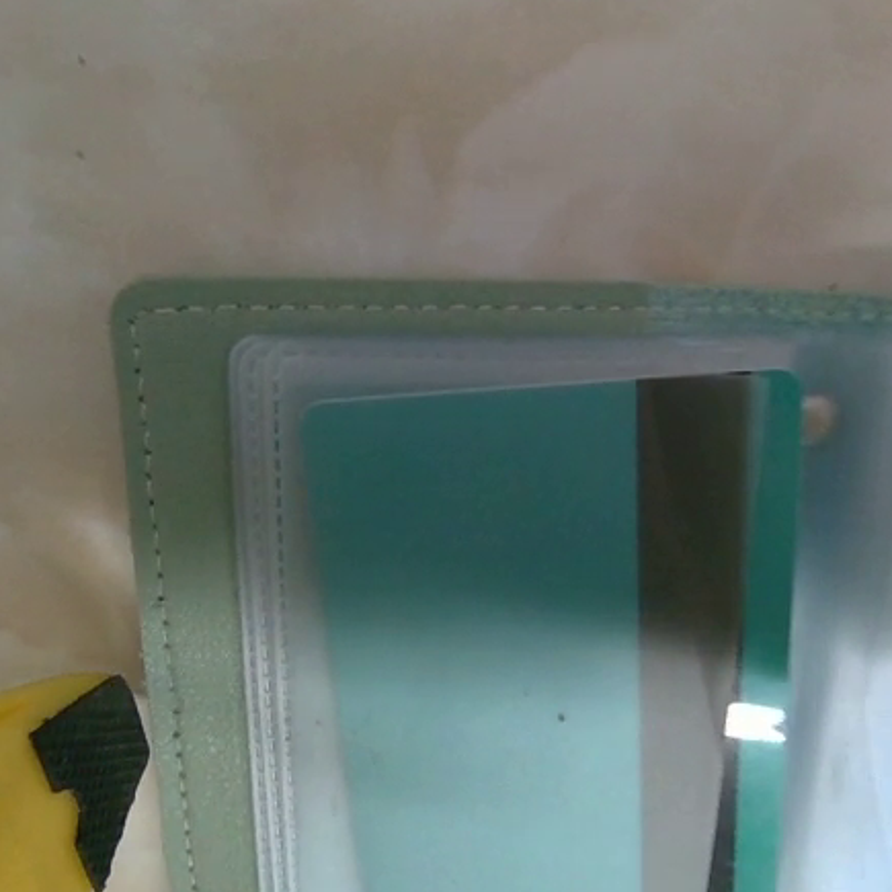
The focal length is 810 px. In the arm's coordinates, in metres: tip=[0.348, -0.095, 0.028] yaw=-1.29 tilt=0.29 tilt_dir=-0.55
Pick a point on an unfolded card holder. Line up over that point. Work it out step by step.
Unfolded card holder: pixel (167, 544)
Spot straight below the gripper: (523, 701)
Gap right in the image: about -0.041 m
Gap up in the image: about 0.019 m
Image right, in the arm's axes = (cos(yaw), sin(yaw)) = (cos(-1.29), sin(-1.29)) = (0.277, -0.961)
Image up, in the arm's axes = (-sin(yaw), cos(yaw)) = (0.961, 0.277)
Move = gap right * image right + gap up * image up = -0.041 * (0.277, -0.961) + 0.019 * (0.961, 0.277) = (0.007, 0.045) m
New position = tip + move = (0.348, -0.095) + (0.007, 0.045) = (0.355, -0.050) m
Distance to move = sqrt(0.007^2 + 0.045^2) = 0.046 m
Already lined up (within 0.02 m)? 0.046 >= 0.02, so no
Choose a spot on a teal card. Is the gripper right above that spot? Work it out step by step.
Teal card: pixel (476, 646)
Spot straight below the gripper: (523, 701)
Gap right in the image: about -0.005 m
Gap up in the image: about 0.008 m
Image right, in the arm's axes = (cos(yaw), sin(yaw)) = (cos(-1.29), sin(-1.29)) = (0.277, -0.961)
Image up, in the arm's axes = (-sin(yaw), cos(yaw)) = (0.961, 0.277)
Move = gap right * image right + gap up * image up = -0.005 * (0.277, -0.961) + 0.008 * (0.961, 0.277) = (0.006, 0.007) m
New position = tip + move = (0.348, -0.095) + (0.006, 0.007) = (0.354, -0.088) m
Distance to move = sqrt(0.006^2 + 0.007^2) = 0.009 m
Lined up (within 0.02 m)? 0.009 < 0.02, so yes
